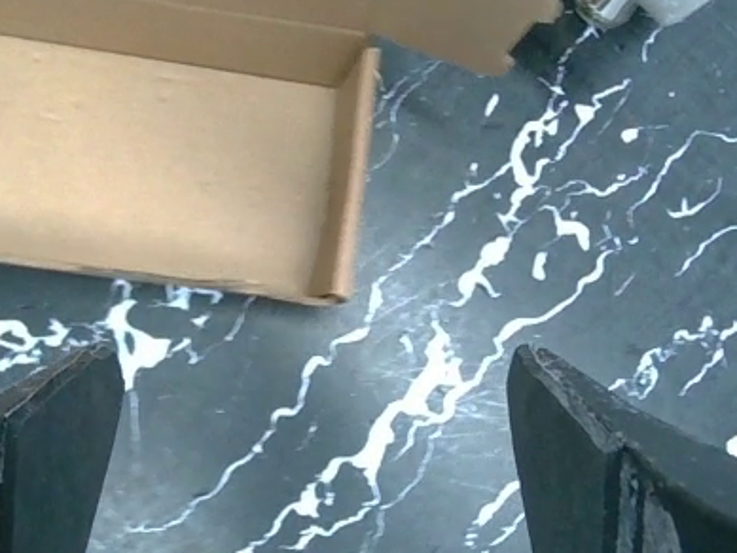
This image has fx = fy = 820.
Along the camera's viewing axis, point (353, 455) is 32.4 centimeters out.
Measured point to point, point (277, 146) and point (156, 139) are 4.9 centimeters apart.
In this image, the depth of point (277, 146) is roughly 33.2 centimeters.
From the lens, point (154, 252) is about 32.4 centimeters away.
The distance between the lens and point (478, 508) is 32.7 centimeters.
